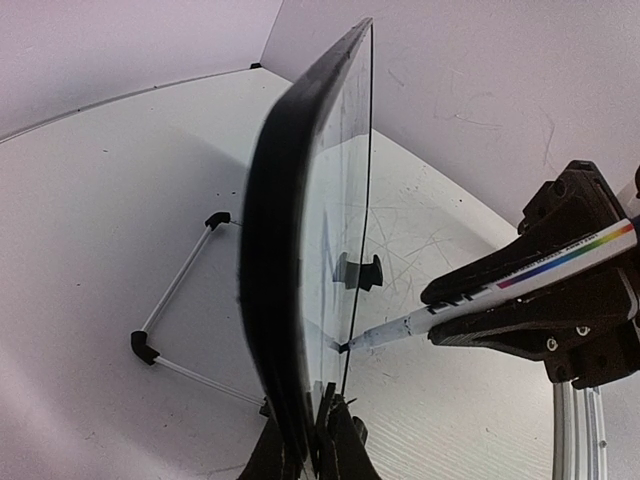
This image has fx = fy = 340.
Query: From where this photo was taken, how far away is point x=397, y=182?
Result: 53.1cm
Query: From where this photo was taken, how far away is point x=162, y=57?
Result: 47.6cm
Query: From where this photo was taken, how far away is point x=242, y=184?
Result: 37.7cm
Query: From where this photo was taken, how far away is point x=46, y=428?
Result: 13.9cm
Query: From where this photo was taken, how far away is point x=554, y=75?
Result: 47.0cm
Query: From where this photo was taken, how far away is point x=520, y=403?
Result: 29.2cm
